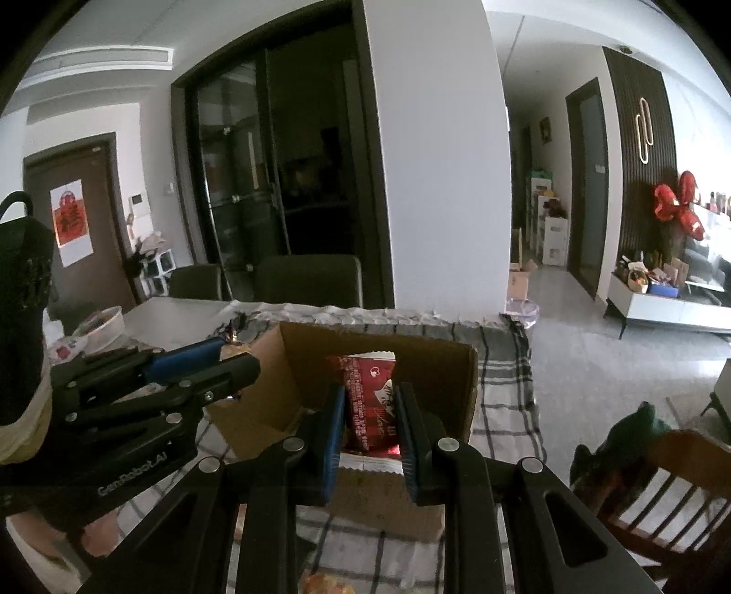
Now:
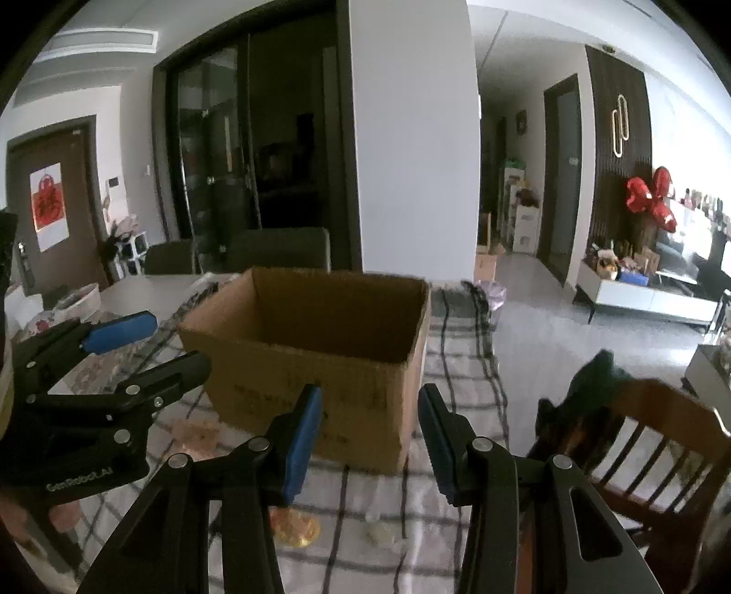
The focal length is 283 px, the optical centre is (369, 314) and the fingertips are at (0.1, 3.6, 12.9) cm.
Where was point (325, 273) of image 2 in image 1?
[361, 328]
